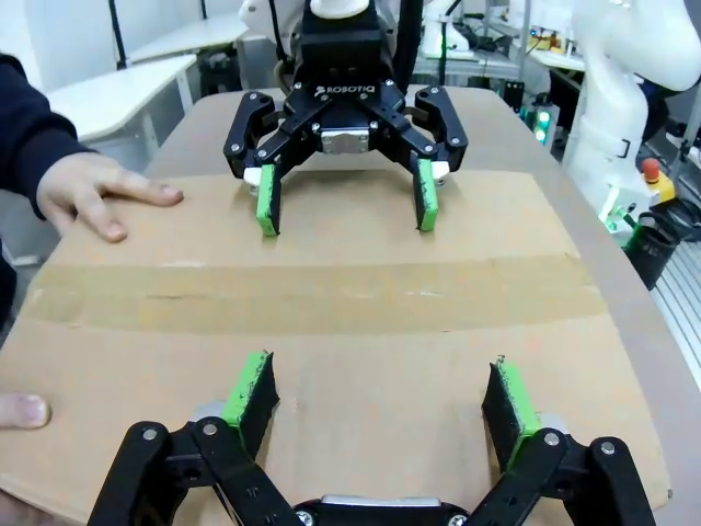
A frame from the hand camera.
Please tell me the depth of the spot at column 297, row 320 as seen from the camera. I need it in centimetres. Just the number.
19
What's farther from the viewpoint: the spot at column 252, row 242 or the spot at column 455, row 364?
spot at column 252, row 242
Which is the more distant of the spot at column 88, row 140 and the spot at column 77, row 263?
spot at column 88, row 140
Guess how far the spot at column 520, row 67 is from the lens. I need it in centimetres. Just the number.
140
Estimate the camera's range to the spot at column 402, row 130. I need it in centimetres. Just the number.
23
